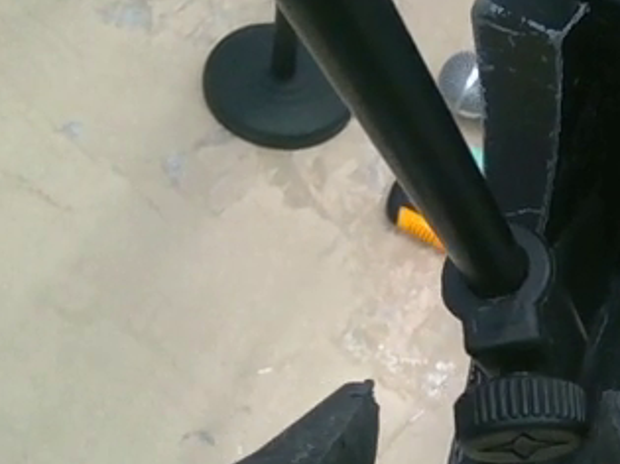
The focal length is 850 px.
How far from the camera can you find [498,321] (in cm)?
13.0

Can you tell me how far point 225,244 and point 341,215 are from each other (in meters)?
0.081

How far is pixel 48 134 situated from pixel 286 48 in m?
0.166

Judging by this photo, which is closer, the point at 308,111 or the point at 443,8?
the point at 308,111

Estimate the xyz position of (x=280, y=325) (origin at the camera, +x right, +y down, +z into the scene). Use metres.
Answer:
(-0.016, 0.060, 0.565)

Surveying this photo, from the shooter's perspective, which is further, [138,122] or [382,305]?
[138,122]

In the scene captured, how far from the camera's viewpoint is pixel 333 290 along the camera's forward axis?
0.580 metres

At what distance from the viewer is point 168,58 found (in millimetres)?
667

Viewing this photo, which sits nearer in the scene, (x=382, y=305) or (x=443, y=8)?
(x=382, y=305)

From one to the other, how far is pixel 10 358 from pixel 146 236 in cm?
10.7

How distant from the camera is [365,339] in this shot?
56.4 cm

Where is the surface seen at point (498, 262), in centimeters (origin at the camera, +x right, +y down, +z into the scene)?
(2.8, 0.5, 12.5)

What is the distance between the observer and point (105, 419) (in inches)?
20.75

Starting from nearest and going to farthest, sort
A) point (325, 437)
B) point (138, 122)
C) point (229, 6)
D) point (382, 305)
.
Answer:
point (325, 437), point (382, 305), point (138, 122), point (229, 6)

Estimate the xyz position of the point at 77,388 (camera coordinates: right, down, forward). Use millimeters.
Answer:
(-129, 91, 535)

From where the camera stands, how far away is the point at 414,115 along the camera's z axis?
9.8 cm

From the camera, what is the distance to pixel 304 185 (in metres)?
0.620

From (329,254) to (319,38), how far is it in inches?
20.02

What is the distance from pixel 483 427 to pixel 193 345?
0.437 metres

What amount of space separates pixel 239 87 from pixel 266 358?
0.669 ft

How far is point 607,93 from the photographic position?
147mm

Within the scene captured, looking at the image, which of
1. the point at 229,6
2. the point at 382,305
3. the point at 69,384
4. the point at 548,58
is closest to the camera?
the point at 548,58

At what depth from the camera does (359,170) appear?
63.3cm
